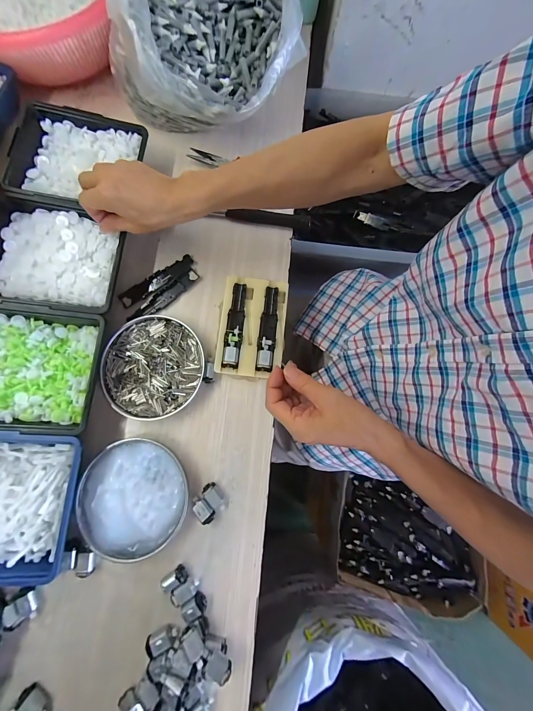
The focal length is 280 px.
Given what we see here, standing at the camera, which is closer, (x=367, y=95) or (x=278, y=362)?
(x=278, y=362)

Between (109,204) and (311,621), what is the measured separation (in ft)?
2.050

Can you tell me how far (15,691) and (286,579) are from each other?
43.7 centimetres

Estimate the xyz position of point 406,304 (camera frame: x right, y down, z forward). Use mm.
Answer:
(187, -75, 377)

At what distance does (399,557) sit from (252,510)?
0.457 m

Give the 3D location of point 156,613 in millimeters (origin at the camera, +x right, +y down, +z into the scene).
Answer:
(-133, 300, 372)

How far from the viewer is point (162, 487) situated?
371mm

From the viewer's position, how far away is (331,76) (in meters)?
0.505

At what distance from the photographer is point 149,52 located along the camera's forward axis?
0.306 m

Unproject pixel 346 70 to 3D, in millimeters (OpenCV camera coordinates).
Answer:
(156, -564, 493)

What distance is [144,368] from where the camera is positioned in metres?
0.378

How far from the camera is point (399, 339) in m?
0.384

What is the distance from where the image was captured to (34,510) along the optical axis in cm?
32.5

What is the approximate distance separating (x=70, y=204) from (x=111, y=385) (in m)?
0.250

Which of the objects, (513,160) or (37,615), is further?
(37,615)

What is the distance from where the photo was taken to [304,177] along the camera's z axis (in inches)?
11.27

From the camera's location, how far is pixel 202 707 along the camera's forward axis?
353 mm

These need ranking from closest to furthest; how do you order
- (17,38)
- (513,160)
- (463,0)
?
(513,160), (17,38), (463,0)

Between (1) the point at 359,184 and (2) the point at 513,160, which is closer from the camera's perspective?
(2) the point at 513,160

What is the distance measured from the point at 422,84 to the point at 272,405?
0.706 metres

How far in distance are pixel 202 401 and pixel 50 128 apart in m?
0.455

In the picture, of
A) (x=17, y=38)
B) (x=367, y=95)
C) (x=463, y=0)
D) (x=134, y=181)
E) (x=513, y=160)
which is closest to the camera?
(x=513, y=160)

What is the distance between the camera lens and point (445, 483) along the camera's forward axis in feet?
0.975
